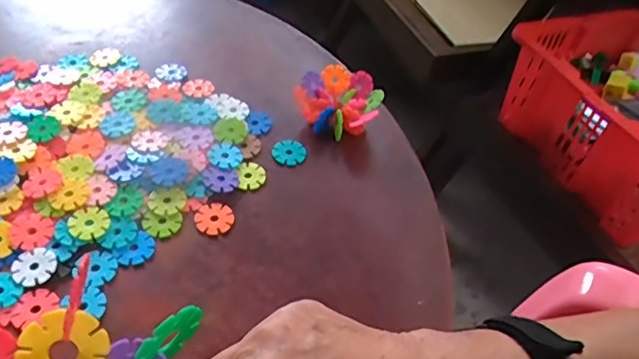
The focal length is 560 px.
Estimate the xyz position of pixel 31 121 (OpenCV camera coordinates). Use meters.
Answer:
(-0.258, -0.052, 0.499)

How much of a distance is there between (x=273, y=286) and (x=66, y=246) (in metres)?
0.16

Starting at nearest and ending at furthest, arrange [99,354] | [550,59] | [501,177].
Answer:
[99,354] < [550,59] < [501,177]

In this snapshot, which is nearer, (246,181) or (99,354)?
(99,354)

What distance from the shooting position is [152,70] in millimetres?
572

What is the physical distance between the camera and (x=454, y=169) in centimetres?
102.3

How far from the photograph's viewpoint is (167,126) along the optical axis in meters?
0.52

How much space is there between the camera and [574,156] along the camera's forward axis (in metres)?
0.76

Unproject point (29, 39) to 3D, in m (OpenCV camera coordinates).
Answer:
(-0.303, -0.146, 0.582)

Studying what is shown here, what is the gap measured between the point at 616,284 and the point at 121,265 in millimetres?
386

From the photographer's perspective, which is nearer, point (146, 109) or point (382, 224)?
point (382, 224)

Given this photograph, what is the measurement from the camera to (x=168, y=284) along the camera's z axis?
0.43 m

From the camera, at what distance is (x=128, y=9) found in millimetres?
646

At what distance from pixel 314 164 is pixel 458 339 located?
0.27m

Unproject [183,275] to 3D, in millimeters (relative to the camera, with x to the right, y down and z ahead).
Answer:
(-106, 75, 432)

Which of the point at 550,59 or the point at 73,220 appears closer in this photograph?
the point at 73,220

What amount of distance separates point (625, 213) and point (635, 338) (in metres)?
0.53

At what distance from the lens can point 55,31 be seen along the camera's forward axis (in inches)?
23.71

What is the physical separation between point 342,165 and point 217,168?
0.369 feet

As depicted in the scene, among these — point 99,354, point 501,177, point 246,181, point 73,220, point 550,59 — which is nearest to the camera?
point 99,354

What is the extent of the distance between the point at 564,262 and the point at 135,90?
63.5cm

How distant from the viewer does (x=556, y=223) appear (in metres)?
0.81

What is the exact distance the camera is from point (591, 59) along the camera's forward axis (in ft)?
2.68
